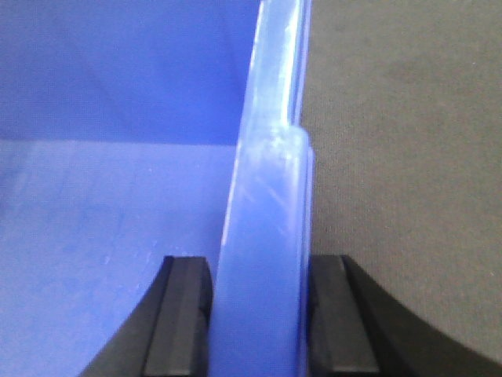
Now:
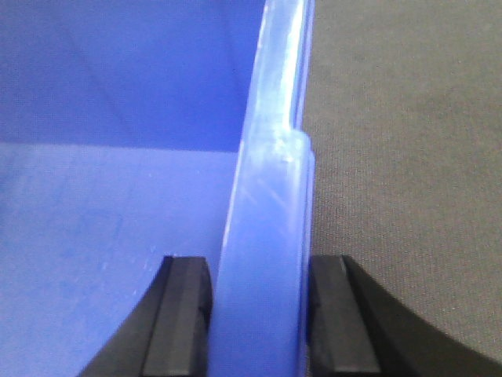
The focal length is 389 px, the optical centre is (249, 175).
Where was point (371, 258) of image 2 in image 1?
[347, 200]
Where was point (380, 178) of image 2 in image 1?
[356, 135]
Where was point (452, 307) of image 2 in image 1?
[410, 234]
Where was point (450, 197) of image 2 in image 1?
[413, 149]
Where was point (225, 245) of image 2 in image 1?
moved
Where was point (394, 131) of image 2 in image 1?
[369, 94]
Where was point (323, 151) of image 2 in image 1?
[308, 113]
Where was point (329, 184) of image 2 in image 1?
[313, 141]
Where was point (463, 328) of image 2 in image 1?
[417, 249]
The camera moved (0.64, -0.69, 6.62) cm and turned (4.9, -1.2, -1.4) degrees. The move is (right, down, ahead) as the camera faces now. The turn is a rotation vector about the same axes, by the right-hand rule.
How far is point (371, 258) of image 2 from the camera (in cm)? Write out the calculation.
Match in image 1: (347, 200)
Lens distortion: small
Corrected for the turn = (347, 200) rotated by (-4.9, 1.2, 1.4) degrees = (356, 236)
Disparity in y = 236 - 258 = -22 px
Pixels from centre = 236 - 175 = 61 px
Depth = (focal length * move down - pixels from centre * move ahead) / disparity = (389 * (-0.69) - 61 * 6.62) / (-22) = (-268.41 - 403.82) / (-22) = -672.23 / (-22) = 30.6 cm
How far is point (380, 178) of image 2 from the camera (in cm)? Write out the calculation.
Match in image 1: (356, 135)
Lens distortion: small
Corrected for the turn = (356, 135) rotated by (-4.9, 1.2, 1.4) degrees = (365, 171)
Disparity in x = 365 - 380 = -15 px
Pixels from centre = 365 - 249 = 116 px
Depth = (focal length * move right - pixels from centre * move ahead) / disparity = (389 * 0.64 - 116 * 6.62) / (-15) = (248.96 - 767.92) / (-15) = -518.96 / (-15) = 34.6 cm
